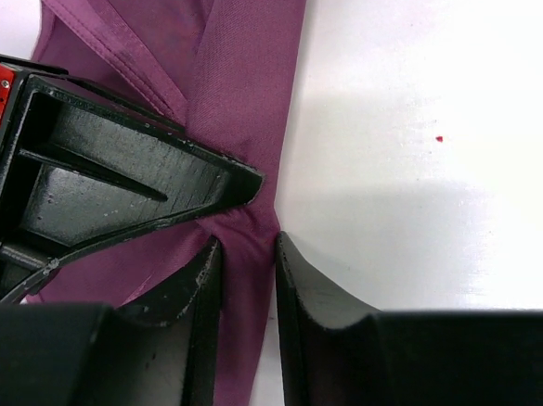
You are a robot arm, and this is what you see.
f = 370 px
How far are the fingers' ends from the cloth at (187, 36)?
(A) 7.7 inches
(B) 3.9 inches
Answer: (B) 3.9 inches
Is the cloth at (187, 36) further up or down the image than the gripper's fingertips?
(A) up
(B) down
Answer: (A) up
